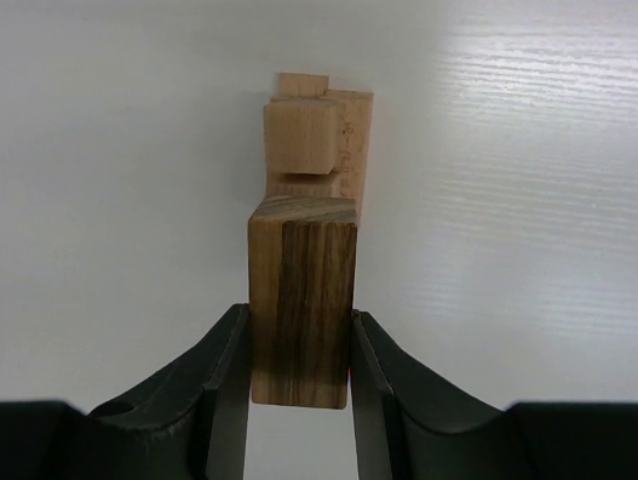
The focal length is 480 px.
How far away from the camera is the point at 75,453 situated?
3.1cm

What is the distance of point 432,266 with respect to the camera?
11.05 inches

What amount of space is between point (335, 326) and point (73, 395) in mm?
342

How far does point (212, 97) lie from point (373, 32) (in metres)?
0.095

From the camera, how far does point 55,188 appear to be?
31.0 cm

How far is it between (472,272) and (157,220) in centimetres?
19.7

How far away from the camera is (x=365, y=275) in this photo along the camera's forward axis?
11.43 inches

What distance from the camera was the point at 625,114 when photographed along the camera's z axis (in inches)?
9.27

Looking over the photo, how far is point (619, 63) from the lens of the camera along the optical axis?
22.9 cm

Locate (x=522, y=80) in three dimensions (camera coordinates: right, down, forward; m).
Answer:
(0.101, -0.079, 0.239)

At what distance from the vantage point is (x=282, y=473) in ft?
1.171

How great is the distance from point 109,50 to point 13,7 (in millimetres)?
63

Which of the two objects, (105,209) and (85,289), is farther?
(85,289)

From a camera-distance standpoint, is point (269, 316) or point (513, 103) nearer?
point (269, 316)

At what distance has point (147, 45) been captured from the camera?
267mm

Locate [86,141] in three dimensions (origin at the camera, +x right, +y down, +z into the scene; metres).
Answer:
(-0.146, -0.062, 0.294)

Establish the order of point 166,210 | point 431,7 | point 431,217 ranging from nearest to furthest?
point 431,7
point 431,217
point 166,210

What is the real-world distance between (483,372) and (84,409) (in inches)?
11.78

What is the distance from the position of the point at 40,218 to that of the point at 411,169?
0.818ft

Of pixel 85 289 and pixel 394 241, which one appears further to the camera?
pixel 85 289

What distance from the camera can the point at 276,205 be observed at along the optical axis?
0.141 metres

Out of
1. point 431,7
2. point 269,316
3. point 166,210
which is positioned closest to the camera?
point 269,316

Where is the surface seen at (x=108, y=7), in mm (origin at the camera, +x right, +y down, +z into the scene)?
(-118, -130, 263)
